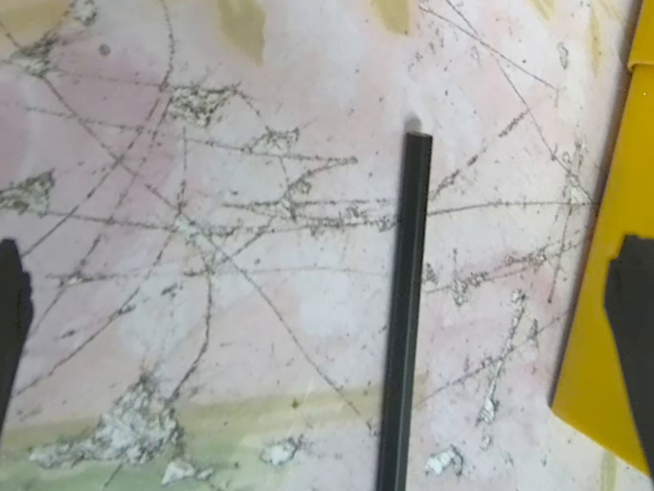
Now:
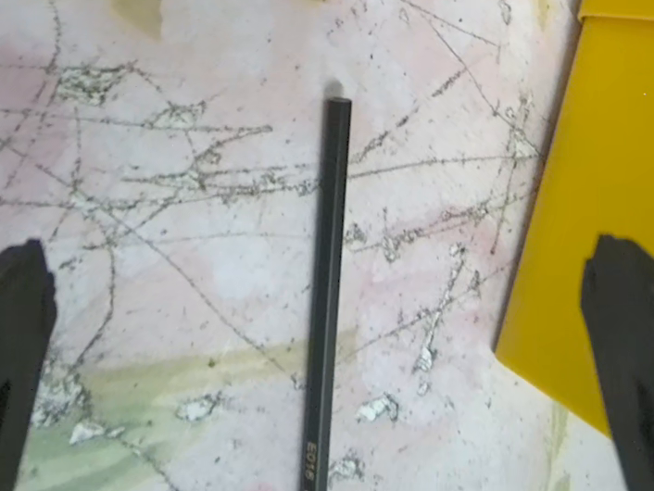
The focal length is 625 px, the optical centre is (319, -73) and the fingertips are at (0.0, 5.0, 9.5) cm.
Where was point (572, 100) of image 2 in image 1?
[624, 148]
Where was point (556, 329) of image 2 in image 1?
[604, 376]
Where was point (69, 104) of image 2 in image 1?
[178, 123]
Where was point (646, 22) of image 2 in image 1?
out of view
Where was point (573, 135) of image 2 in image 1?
[627, 183]
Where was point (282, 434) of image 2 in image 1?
[356, 484]
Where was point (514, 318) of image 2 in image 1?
[569, 370]
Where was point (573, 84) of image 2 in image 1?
[625, 132]
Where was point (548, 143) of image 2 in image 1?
[601, 190]
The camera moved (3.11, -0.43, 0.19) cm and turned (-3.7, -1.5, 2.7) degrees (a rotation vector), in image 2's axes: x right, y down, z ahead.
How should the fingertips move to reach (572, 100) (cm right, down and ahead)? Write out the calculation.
Match in image 1: (624, 148)
Lens distortion: small
With the camera's turn undone = (624, 148) rotated by (3.7, 1.5, -2.7) degrees = (647, 91)
Shift in x = 647 − 572 = 75 px
Pixels from centre = 647 − 319 = 328 px
Depth = (focal length × move right − pixels from centre × move ahead) / shift = (625 × 3.11 − 328 × 0.19) / 75 = (1943.75 − 62.32) / 75 = 1881.43 / 75 = 25.1 cm
Right of the camera ≈ 10.2 cm
Down from the camera ≈ 6.5 cm
From the fingertips = (right, down, depth) − fingertips = (10.2, 6.5, 25.1) − (0.0, 5.0, 9.5) = (10.2, 1.5, 15.6) cm
Between the fingers? no
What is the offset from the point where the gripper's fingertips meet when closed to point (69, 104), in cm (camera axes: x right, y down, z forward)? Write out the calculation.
Match in image 1: (178, 123)
Lens distortion: small
With the camera's turn undone = (178, 123) rotated by (3.7, 1.5, -2.7) degrees = (206, 84)
Shift in x = 206 − 69 = 137 px
Pixels from centre = 206 − 319 = -113 px
Depth = (focal length × move right − pixels from centre × move ahead) / shift = (625 × 3.11 − (-113) × 0.19) / 137 = (1943.75 − (-21.47)) / 137 = 1965.22 / 137 = 14.3 cm
Right of the camera ≈ -5.7 cm
Down from the camera ≈ 3.8 cm
From the fingertips = (right, down, depth) − fingertips = (-5.7, 3.8, 14.3) − (0.0, 5.0, 9.5) = (-5.7, -1.2, 4.8) cm
Between the fingers? no
